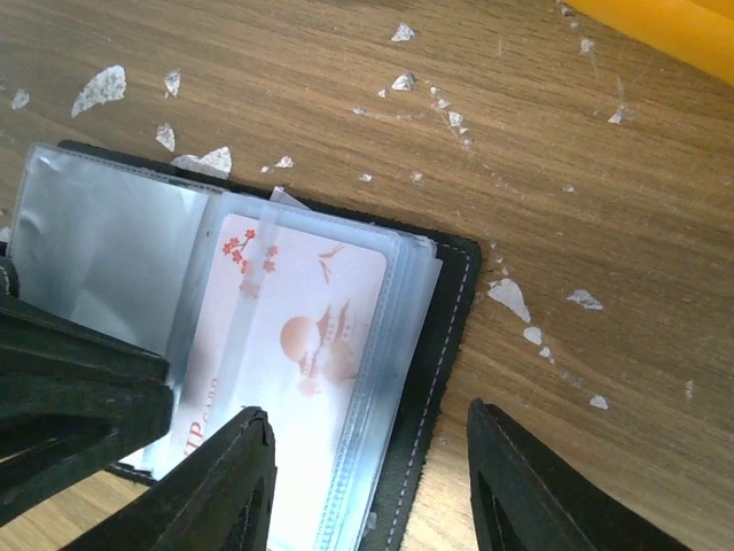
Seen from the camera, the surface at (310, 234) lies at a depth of 13 cm.
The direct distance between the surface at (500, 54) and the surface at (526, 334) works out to 8 cm.
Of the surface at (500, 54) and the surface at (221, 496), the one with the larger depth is the surface at (500, 54).
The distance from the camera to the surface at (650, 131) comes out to 11 cm.
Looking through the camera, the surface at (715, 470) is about 11 cm away.
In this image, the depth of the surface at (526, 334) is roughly 12 cm.
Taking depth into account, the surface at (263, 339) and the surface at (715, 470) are 12 cm apart.
